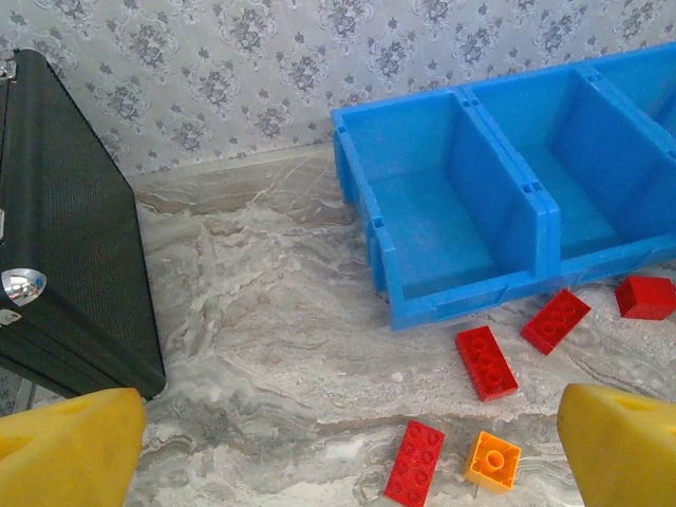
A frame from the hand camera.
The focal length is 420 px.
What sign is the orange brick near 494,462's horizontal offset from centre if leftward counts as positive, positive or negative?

Negative.

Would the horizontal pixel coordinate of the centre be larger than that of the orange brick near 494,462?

No.

